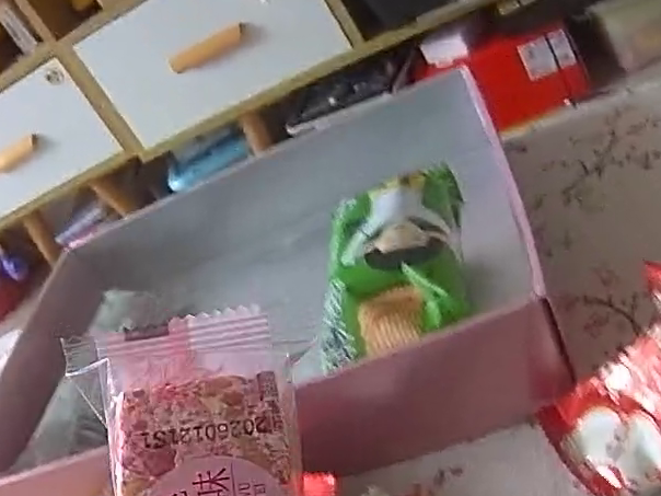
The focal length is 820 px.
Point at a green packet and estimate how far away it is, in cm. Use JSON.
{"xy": [397, 281], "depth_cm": 27.7}
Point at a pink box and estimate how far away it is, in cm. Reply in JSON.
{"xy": [245, 237], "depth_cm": 44.9}
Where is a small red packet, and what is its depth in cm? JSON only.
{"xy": [623, 429], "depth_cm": 21.1}
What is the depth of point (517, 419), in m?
0.25
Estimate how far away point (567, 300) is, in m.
0.28
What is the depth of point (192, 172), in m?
1.27
